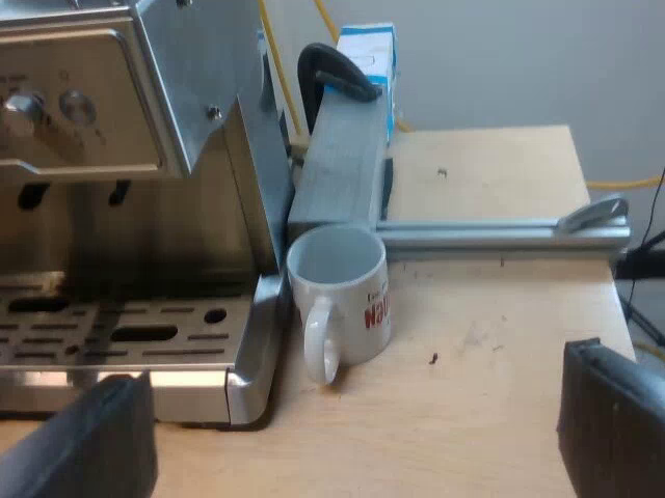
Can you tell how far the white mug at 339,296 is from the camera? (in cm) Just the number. 48.9
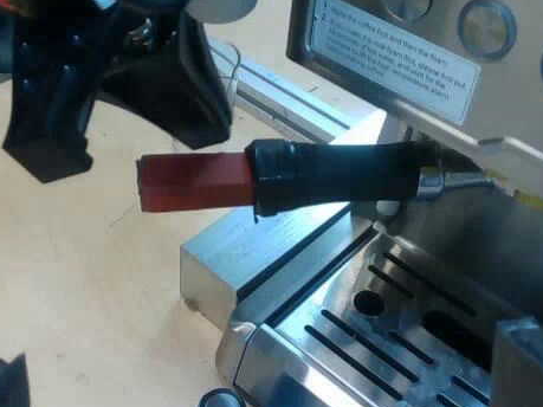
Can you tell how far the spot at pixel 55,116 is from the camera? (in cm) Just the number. 21.5
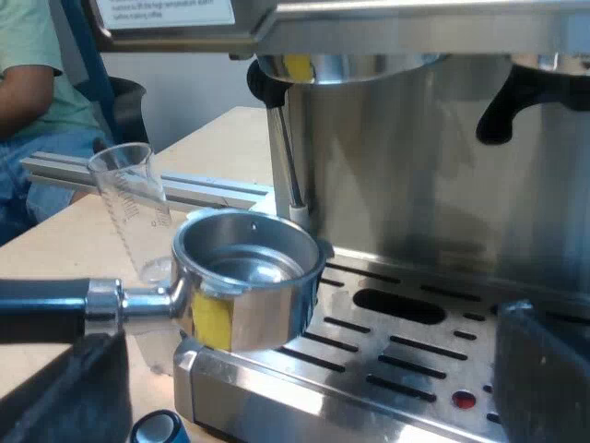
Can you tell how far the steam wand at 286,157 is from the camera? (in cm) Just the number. 36.1
